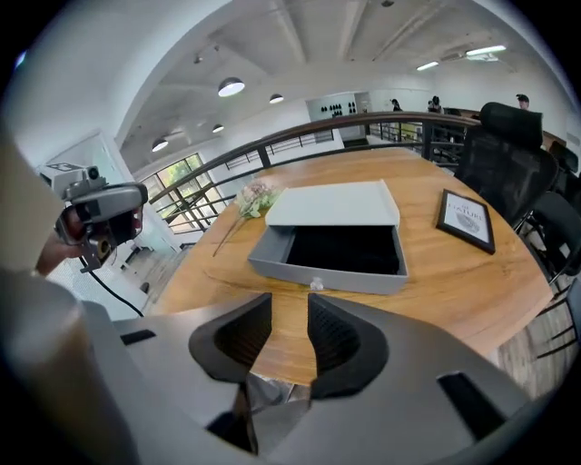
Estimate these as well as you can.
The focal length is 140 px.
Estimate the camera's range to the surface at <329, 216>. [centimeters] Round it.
24 centimeters
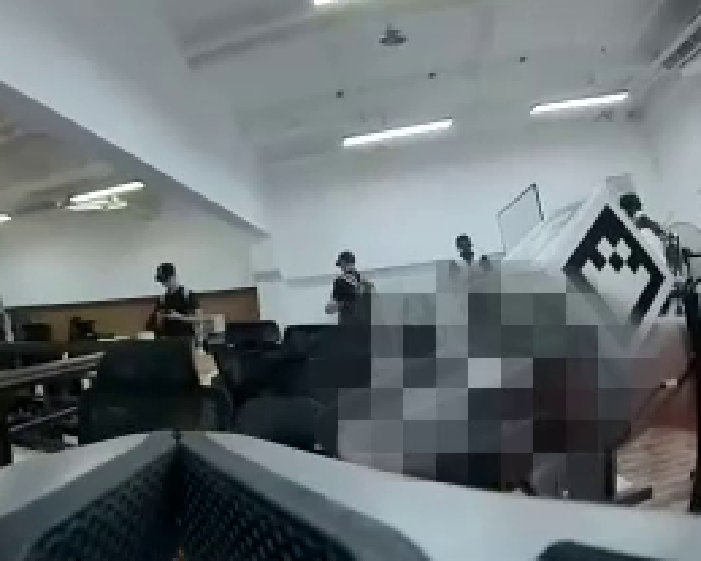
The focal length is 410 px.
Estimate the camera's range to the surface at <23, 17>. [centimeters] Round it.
111 centimeters
